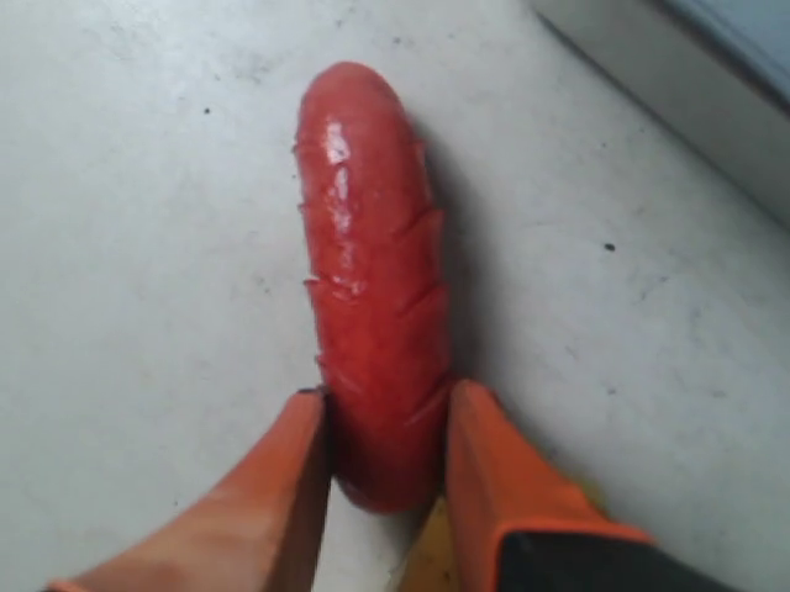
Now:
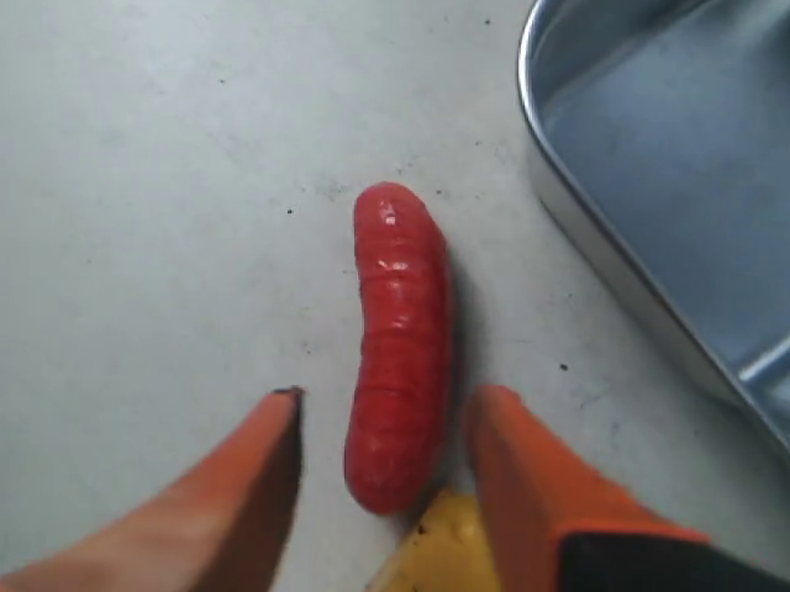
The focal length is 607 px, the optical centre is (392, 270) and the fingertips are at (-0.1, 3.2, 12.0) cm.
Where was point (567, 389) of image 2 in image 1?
[618, 275]
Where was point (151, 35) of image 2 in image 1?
out of view
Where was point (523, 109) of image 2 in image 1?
out of view
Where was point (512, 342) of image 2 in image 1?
[531, 226]
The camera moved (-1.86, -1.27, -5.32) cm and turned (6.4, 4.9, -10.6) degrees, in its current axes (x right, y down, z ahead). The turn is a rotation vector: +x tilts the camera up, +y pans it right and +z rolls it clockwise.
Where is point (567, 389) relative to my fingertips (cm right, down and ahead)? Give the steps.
Same point in image 1: (618, 275)
Lens distortion: small
Corrected for the turn = (618, 275) rotated by (-6.4, -4.9, 10.6) degrees = (552, 378)
Shift in x = 552 - 567 = -15 px
Pixels from centre = 552 - 392 = 160 px
Depth = (focal length · move right - pixels from centre · move ahead) / shift = (607 · (-1.86) - 160 · (-5.32)) / (-15) = (-1129.02 - (-851.2)) / (-15) = -277.82 / (-15) = 18.5 cm
Right of the camera = (x - centre x) · depth / focal length = (567 - 392) · 18.5 / 607 = 5.3 cm
Down from the camera = (y - centre y) · depth / focal length = (389 - 270) · 18.5 / 607 = 3.6 cm
Offset = (right, down, depth) - fingertips = (5.3, 3.6, 18.5) - (-0.1, 3.2, 12.0) = (5.4, 0.4, 6.5) cm
Between the fingers? no
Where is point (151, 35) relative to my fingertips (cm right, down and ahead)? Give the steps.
Same point in image 1: out of view, so can't triangulate
Depth ≈ 22.5 cm
Right of the camera = (x - centre x) · depth / focal length = (151 - 392) · 22.5 / 607 = -8.9 cm
Down from the camera = (y - centre y) · depth / focal length = (35 - 270) · 22.5 / 607 = -8.7 cm
Offset = (right, down, depth) - fingertips = (-8.9, -8.7, 22.5) - (-0.1, 3.2, 12.0) = (-8.8, -11.9, 10.5) cm
Between the fingers? no
